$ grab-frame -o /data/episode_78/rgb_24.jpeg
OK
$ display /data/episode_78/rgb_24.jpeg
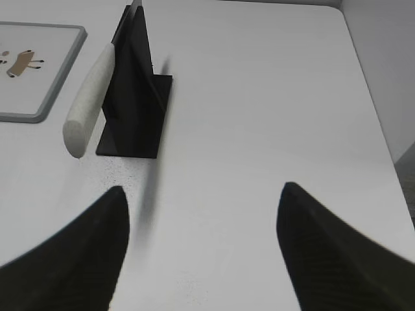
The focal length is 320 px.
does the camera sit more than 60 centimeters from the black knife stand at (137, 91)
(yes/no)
no
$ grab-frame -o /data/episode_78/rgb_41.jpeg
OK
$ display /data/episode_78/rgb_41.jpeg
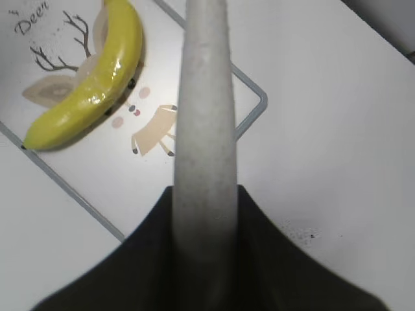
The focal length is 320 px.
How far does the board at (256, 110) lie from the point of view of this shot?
about 34.7 centimeters
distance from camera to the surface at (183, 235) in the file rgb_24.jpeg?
about 35.1 centimeters
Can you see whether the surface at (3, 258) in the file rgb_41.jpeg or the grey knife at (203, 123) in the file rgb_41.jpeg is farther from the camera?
the surface at (3, 258) in the file rgb_41.jpeg
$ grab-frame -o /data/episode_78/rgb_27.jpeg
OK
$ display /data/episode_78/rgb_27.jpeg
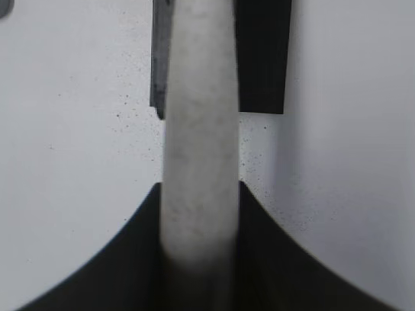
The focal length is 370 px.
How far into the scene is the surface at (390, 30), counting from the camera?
about 20.7 centimeters
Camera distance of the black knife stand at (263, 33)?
about 21.0 centimeters
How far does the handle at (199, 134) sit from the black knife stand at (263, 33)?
about 14.4 centimeters
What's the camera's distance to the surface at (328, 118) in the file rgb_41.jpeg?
about 34.7 centimeters
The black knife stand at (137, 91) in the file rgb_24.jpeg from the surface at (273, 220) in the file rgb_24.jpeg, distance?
about 23.0 centimeters
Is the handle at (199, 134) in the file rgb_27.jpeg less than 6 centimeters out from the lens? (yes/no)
no
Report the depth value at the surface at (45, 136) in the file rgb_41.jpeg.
about 32.9 centimeters
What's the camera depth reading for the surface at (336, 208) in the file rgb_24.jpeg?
about 37.2 centimeters
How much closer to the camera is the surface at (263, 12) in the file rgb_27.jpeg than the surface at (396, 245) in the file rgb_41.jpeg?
13.0 centimeters
